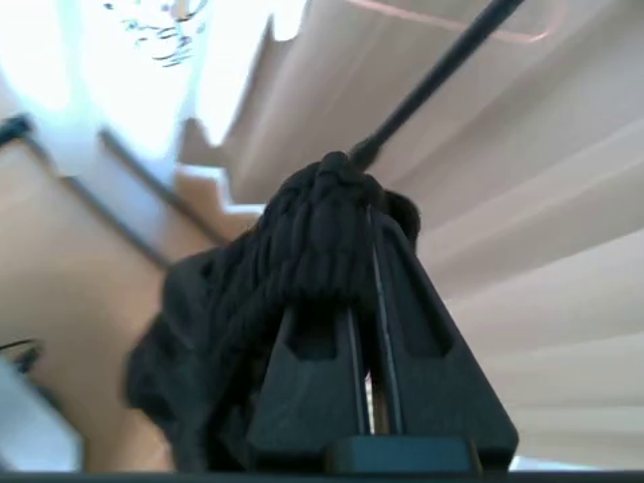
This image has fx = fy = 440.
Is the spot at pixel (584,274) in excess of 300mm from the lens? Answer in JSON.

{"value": true}

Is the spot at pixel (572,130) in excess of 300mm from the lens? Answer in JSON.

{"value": true}

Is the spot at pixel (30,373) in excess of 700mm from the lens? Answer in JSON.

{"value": true}

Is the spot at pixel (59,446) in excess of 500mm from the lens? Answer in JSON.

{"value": true}

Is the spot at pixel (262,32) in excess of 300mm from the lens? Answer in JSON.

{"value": true}

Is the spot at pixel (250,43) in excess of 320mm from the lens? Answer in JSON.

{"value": true}

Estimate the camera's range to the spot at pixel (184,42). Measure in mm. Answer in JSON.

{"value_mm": 710}

